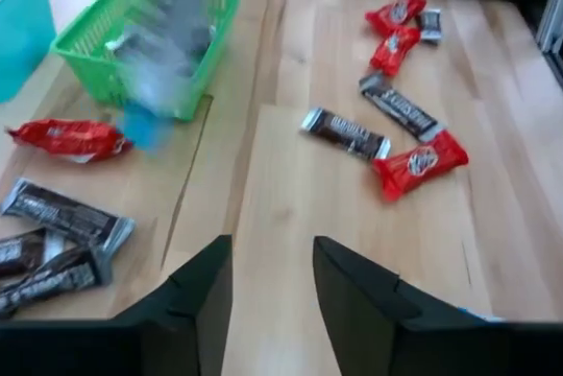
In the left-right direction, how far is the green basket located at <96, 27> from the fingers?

5 in to the left.

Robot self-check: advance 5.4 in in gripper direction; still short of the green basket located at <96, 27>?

Yep.

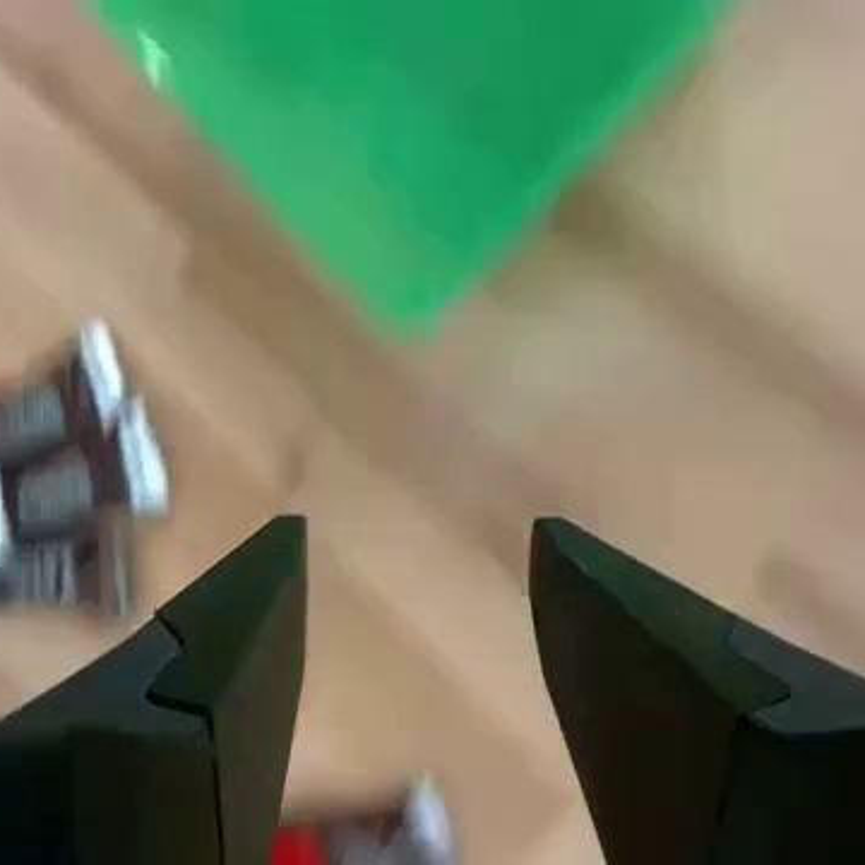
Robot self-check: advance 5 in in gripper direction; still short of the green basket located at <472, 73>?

Nope.

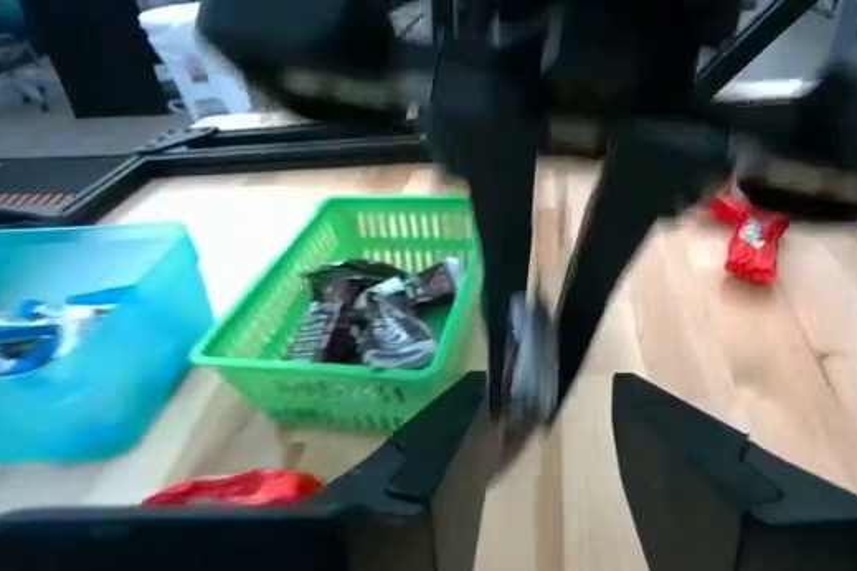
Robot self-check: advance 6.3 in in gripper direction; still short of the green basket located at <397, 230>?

Yep.

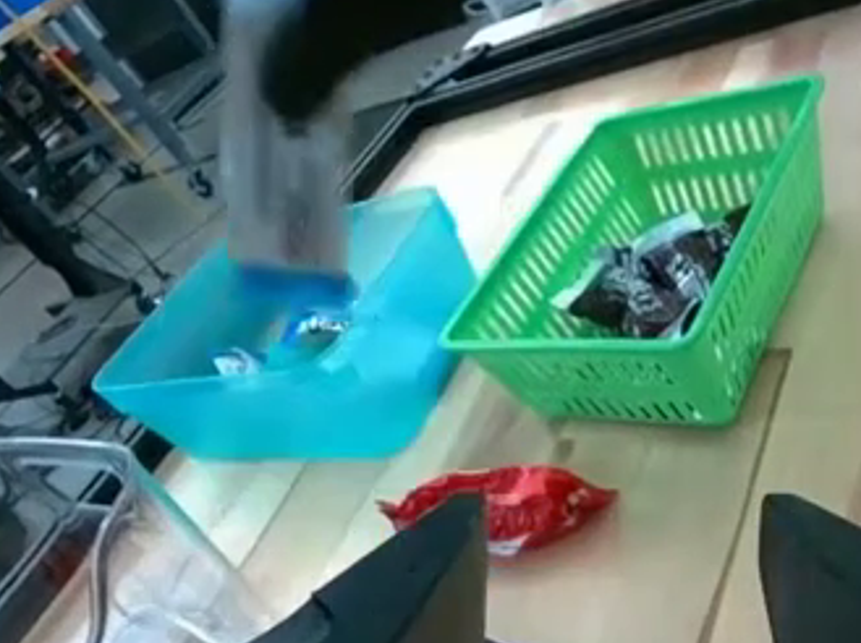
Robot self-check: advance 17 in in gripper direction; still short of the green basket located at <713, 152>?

Nope.

